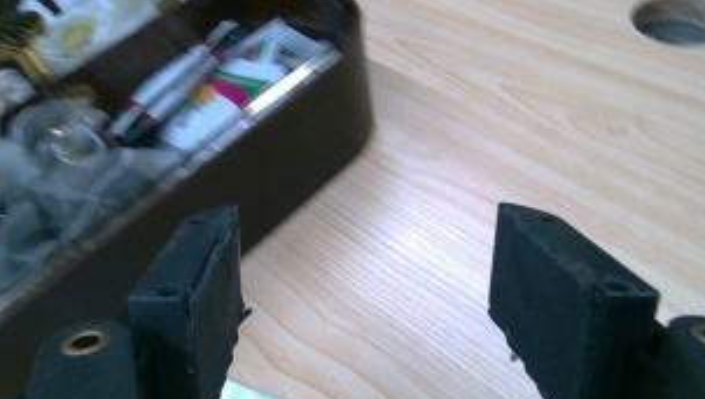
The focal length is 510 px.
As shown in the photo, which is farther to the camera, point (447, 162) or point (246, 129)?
point (447, 162)

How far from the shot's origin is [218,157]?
189 mm

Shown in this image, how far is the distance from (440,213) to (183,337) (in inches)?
7.02

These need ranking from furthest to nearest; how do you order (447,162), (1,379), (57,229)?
(447,162)
(57,229)
(1,379)

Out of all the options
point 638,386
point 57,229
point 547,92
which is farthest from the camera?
point 547,92

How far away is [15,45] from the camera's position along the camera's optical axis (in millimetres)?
290

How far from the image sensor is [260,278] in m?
0.225

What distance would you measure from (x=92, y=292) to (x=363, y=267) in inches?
4.26

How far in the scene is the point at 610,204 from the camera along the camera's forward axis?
227 mm

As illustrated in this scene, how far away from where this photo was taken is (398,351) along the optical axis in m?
0.198

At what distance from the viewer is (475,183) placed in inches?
9.57

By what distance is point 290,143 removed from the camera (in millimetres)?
216

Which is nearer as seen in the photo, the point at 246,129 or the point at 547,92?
the point at 246,129

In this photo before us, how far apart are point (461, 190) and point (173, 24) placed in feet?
0.604

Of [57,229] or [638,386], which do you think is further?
[57,229]

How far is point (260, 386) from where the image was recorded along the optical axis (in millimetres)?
196

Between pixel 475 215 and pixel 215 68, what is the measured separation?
14.4cm

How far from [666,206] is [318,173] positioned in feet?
0.498

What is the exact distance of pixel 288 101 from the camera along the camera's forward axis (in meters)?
0.203

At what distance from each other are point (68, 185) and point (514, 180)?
195 mm

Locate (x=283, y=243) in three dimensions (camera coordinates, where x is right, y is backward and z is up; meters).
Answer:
(-0.032, -0.236, -0.021)

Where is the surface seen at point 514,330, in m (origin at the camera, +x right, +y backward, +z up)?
(0.029, -0.094, -0.024)

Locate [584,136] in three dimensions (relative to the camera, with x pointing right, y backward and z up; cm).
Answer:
(11.2, -25.2, 3.0)
